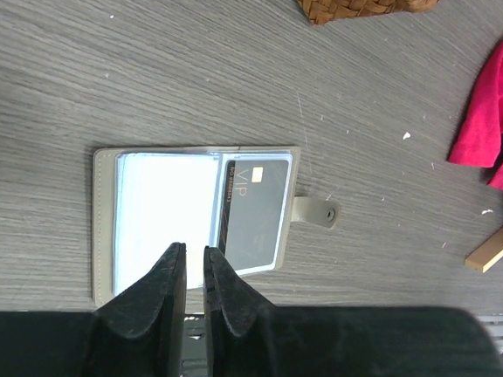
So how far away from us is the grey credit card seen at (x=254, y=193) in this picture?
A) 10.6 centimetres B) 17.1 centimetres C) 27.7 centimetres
C
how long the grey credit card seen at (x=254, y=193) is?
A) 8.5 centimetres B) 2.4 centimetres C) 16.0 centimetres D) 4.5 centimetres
A
